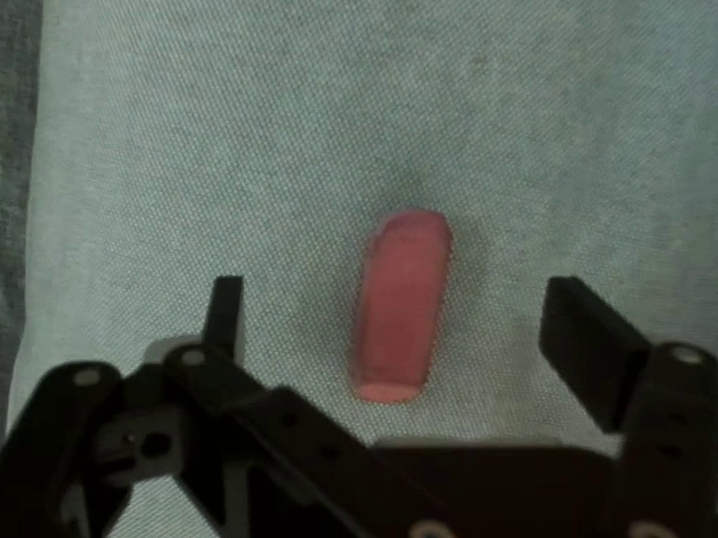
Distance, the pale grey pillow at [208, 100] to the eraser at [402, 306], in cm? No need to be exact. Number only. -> 8
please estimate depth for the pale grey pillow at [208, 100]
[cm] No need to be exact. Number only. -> 18
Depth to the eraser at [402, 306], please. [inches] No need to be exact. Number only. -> 7
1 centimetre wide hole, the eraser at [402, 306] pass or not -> No.
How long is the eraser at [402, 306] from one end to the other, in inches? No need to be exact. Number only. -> 2
